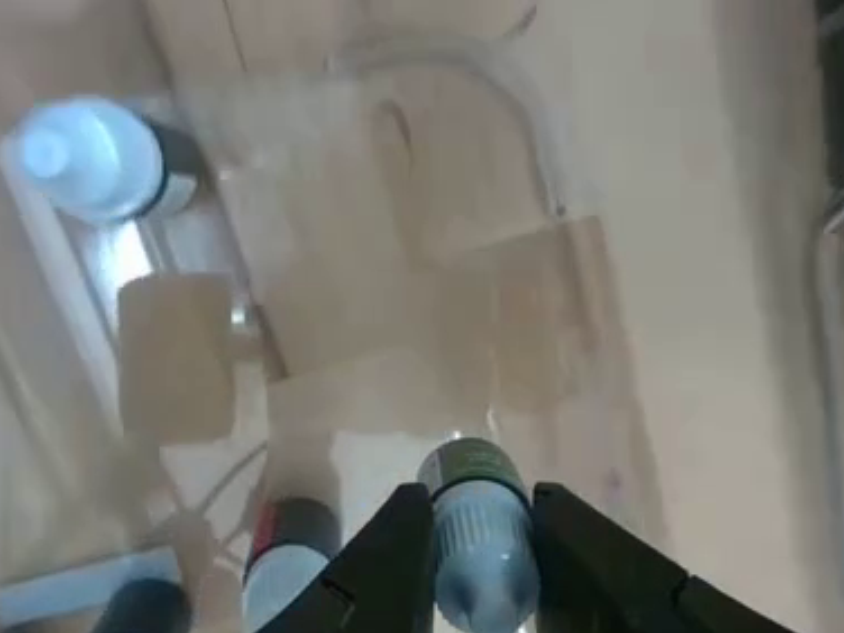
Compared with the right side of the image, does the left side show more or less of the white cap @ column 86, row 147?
more
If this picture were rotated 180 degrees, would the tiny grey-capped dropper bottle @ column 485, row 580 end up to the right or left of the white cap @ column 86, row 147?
left
